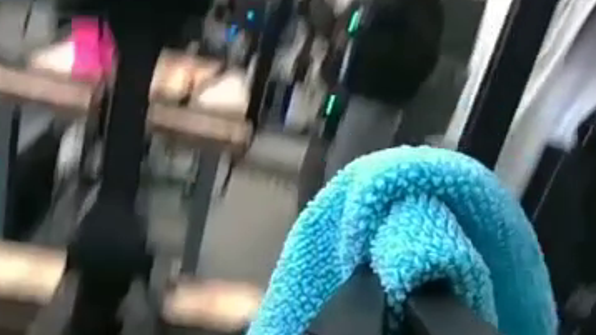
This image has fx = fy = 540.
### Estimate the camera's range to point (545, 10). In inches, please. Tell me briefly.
The depth of point (545, 10) is 20.1 in.

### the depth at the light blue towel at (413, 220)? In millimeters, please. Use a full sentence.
Seen from the camera, the light blue towel at (413, 220) lies at a depth of 101 mm.

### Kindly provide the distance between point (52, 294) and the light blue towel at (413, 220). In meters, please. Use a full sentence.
The light blue towel at (413, 220) lies at a distance from point (52, 294) of about 0.670 m.

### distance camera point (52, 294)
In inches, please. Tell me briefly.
Along the camera's viewing axis, point (52, 294) is 26.5 in out.

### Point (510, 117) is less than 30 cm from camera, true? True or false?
false

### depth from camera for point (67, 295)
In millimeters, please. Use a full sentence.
Relative to the camera, point (67, 295) sits at a depth of 655 mm.

